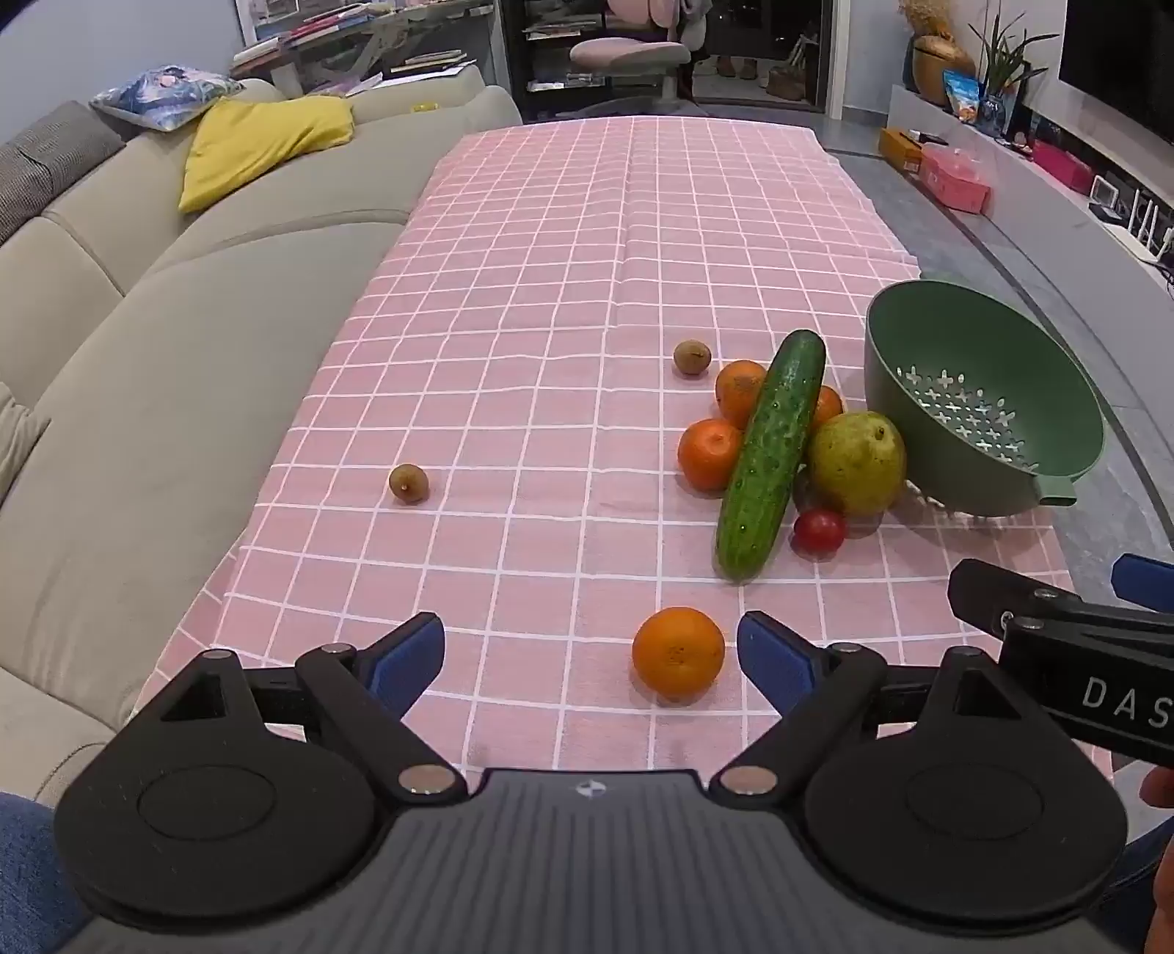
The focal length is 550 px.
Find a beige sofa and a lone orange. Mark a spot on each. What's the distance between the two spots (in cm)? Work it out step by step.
Beige sofa: at (147, 352), depth ≈ 57.3 cm
Lone orange: at (677, 651), depth ≈ 26.5 cm
Offset across the image ≈ 73.1 cm
Depth offset = 57.3 - 26.5 = 30.8 cm
Straight-line distance = √(offset across the image² + depth offset²) = √(73.1² + 30.8²) = 79.3 cm
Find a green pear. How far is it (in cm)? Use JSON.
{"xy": [858, 462], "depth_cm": 29.8}
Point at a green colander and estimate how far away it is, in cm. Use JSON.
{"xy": [984, 399], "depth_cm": 39.7}
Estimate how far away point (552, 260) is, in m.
0.571
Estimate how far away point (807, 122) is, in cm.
232.9
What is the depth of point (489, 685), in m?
0.301
